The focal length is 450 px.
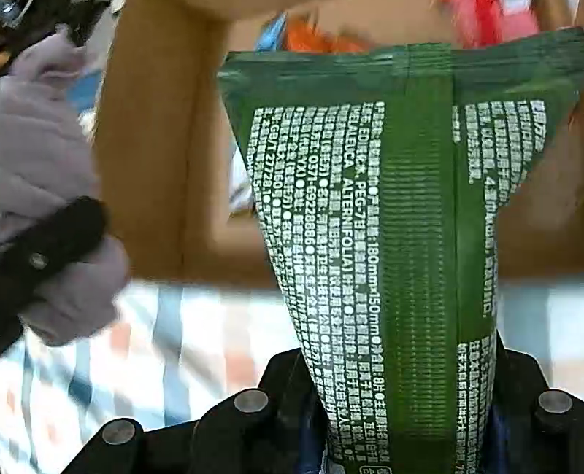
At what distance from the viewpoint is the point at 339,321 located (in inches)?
2.97

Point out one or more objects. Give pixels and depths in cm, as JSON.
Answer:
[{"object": "mauve cloth", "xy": [39, 141], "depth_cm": 14.8}]

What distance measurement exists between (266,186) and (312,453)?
1.96 inches

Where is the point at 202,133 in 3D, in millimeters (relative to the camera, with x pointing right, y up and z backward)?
(-83, 90, -392)

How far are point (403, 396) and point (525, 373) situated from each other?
0.092 feet

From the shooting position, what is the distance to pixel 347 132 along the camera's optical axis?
2.86 inches

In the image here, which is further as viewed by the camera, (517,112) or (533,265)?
(533,265)

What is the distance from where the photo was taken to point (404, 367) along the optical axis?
0.07 m

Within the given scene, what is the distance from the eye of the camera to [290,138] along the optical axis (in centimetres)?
7.6

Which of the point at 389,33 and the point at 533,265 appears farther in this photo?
the point at 389,33

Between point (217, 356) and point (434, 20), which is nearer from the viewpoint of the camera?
point (434, 20)

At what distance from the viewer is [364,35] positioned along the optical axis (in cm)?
32.8

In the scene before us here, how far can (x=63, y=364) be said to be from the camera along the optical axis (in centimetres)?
45.3

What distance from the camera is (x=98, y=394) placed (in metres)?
0.43

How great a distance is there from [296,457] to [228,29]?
402 millimetres

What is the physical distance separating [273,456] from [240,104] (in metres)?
0.06

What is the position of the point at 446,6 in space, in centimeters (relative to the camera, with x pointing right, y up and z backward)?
(11.1, 17.7, -29.7)

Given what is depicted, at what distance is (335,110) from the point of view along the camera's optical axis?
0.07m
